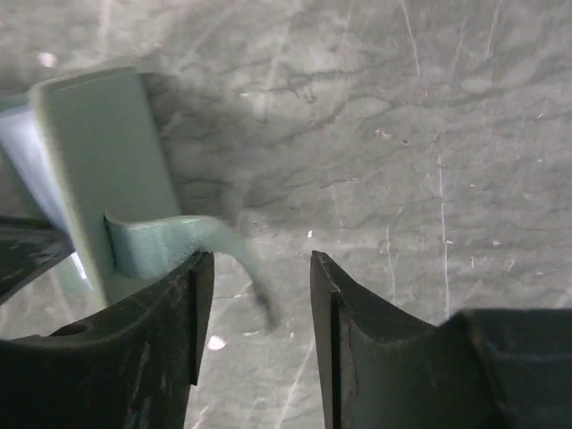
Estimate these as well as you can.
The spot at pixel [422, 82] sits 14.5 cm from the camera.
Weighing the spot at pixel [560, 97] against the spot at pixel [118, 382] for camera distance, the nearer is the spot at pixel [118, 382].
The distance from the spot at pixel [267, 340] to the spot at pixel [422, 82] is 14.1 cm.
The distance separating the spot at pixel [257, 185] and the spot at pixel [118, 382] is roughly 11.8 cm.
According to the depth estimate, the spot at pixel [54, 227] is 18.2 cm from the camera.
